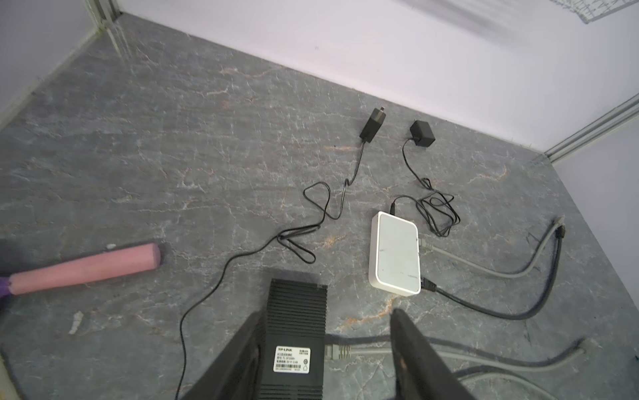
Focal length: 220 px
**Question:** What's farther from the viewpoint: the surface at (479,354) or the surface at (66,16)?
**Answer:** The surface at (66,16)

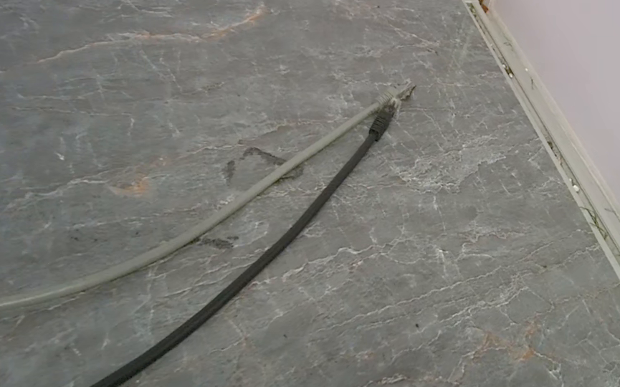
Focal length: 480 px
**Question:** What's farther from the viewpoint: the surface at (361,196) or the surface at (420,61)?
**Answer:** The surface at (420,61)

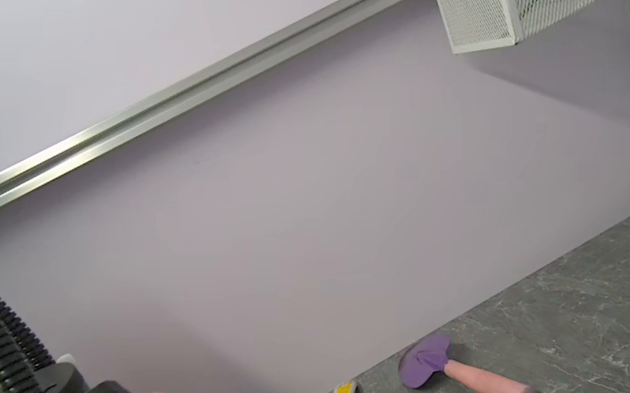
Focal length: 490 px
**Question:** What's farther from the viewpoint: the surface at (477,236) or the surface at (272,50)?
**Answer:** The surface at (477,236)

